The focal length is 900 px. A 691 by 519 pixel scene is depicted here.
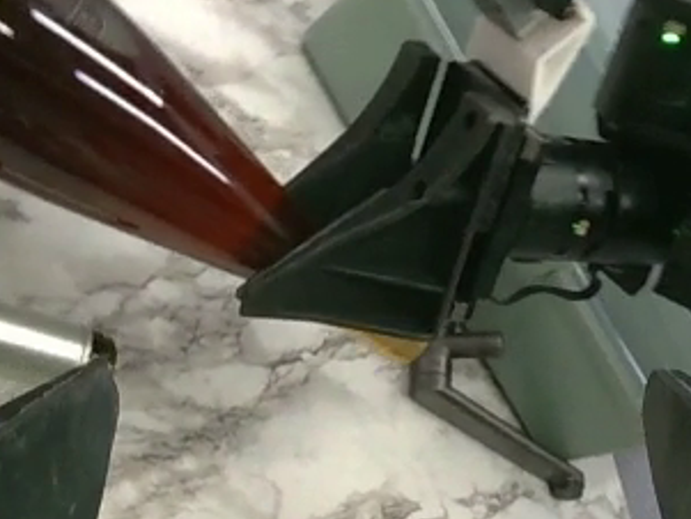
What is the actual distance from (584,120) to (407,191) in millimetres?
315

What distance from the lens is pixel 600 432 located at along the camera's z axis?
0.679 meters

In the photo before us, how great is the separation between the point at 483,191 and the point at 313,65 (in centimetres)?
39.6

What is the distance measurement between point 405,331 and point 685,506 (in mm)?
247

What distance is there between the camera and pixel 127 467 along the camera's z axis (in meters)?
0.455

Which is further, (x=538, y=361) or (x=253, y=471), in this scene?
(x=538, y=361)

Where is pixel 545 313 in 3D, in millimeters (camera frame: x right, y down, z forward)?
(148, 40, 656)

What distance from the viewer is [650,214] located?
391 millimetres

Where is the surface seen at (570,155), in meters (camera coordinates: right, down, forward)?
(0.096, -0.044, 0.377)

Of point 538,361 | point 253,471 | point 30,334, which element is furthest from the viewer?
point 538,361

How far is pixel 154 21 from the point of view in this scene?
600 millimetres

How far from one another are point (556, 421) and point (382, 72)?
0.302 m

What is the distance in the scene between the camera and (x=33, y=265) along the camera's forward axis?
463 mm

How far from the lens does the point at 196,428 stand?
49.4 cm

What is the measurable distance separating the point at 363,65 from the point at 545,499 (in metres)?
0.370

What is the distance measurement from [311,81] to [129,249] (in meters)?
0.248

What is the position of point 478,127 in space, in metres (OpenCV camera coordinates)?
(0.049, -0.048, 0.329)

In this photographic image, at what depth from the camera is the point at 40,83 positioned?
28.6 centimetres

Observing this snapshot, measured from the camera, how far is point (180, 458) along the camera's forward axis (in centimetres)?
47.9

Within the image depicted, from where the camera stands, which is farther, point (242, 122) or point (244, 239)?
point (242, 122)

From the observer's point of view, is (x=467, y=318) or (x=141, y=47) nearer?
(x=141, y=47)

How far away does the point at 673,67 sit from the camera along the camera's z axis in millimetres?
369

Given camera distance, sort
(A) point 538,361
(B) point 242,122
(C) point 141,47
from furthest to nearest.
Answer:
1. (A) point 538,361
2. (B) point 242,122
3. (C) point 141,47
